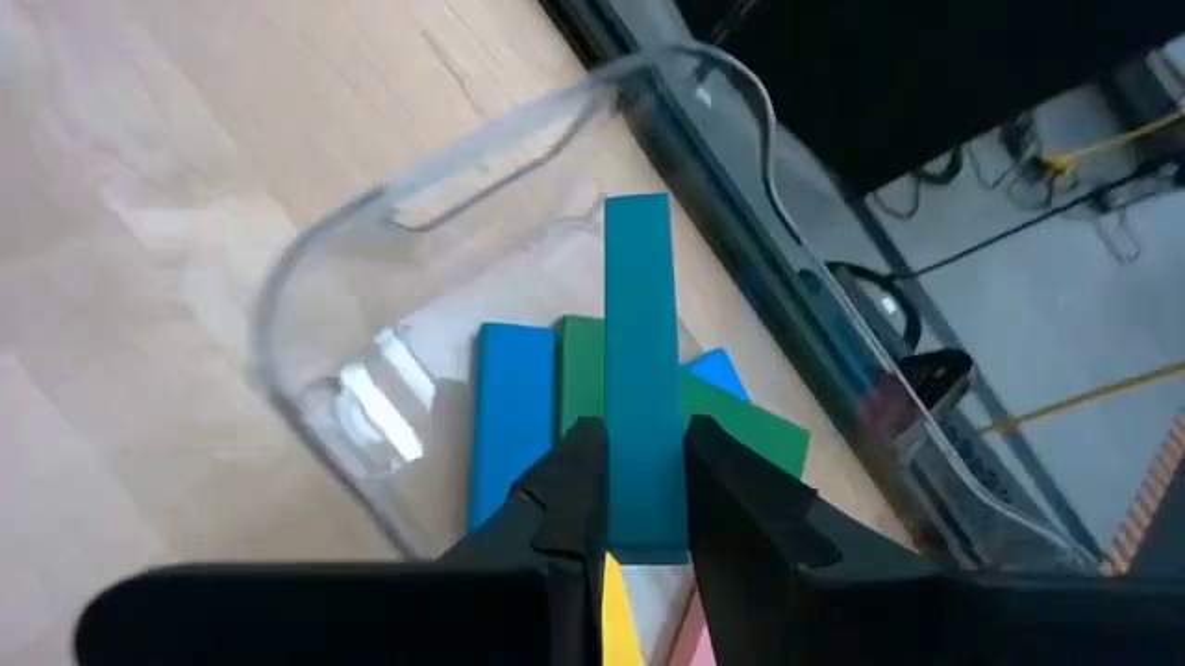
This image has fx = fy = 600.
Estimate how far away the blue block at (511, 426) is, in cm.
22.3
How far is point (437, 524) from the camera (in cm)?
22.5
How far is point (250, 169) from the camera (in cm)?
22.8
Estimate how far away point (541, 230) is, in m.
0.268
